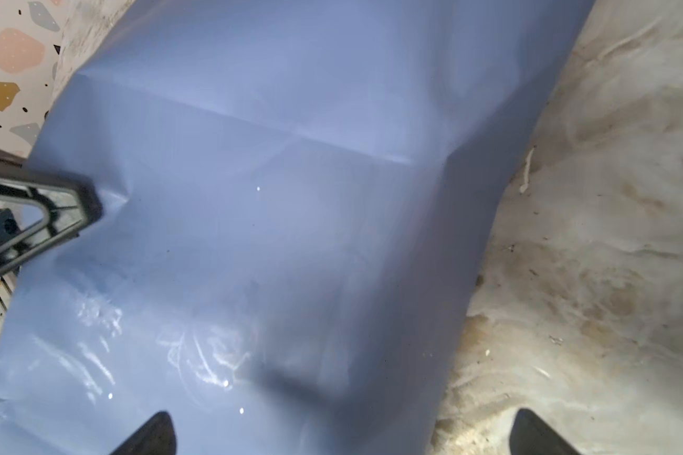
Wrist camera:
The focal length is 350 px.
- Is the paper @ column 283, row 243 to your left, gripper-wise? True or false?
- true
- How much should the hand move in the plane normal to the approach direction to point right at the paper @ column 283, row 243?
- left by 0.7 inches and up by 1.3 inches
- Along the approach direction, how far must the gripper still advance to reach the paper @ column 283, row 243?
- 1.4 inches
